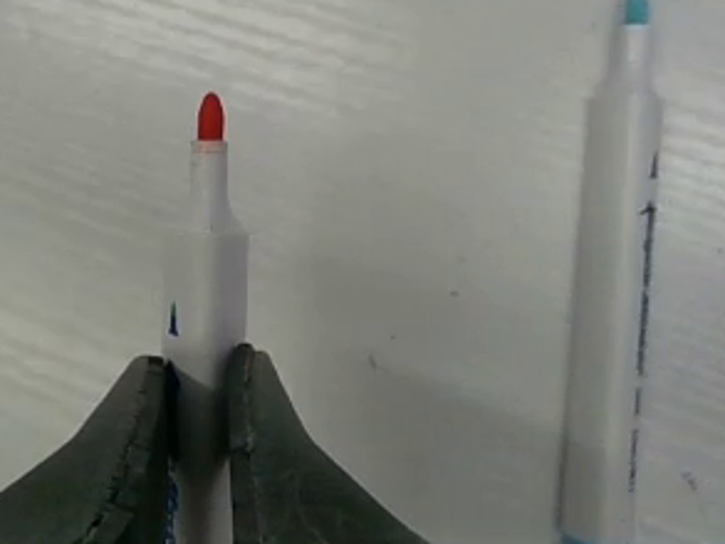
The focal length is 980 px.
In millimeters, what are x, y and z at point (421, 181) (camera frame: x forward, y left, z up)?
(200, -11, 18)

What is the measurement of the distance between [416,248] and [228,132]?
46mm

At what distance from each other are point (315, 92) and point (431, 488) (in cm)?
8.4

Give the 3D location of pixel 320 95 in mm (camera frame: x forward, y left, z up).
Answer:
(201, 9, 36)

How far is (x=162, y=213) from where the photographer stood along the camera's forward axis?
0.674ft

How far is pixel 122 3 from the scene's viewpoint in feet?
0.665

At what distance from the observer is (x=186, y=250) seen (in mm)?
143

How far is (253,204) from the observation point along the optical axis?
0.668 feet

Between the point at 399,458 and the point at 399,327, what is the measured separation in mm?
27

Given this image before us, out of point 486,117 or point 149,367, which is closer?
point 149,367

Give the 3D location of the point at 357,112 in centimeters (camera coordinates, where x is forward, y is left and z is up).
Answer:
(20.0, 0.1, 3.3)

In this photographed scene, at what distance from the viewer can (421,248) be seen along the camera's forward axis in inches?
7.90

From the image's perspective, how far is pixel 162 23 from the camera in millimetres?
202

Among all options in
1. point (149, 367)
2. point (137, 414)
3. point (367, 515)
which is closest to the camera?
point (367, 515)

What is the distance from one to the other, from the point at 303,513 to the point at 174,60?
13.8 cm

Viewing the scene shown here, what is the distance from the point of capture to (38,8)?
20.5 cm

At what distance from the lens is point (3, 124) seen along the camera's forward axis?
0.207 m

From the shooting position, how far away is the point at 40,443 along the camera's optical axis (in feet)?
0.694

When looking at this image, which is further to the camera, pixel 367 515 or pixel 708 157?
pixel 708 157

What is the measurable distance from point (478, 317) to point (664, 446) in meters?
0.043

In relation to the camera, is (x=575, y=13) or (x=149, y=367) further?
(x=575, y=13)

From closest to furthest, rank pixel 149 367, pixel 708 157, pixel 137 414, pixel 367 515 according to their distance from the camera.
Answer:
pixel 367 515 < pixel 137 414 < pixel 149 367 < pixel 708 157

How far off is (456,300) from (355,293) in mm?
20
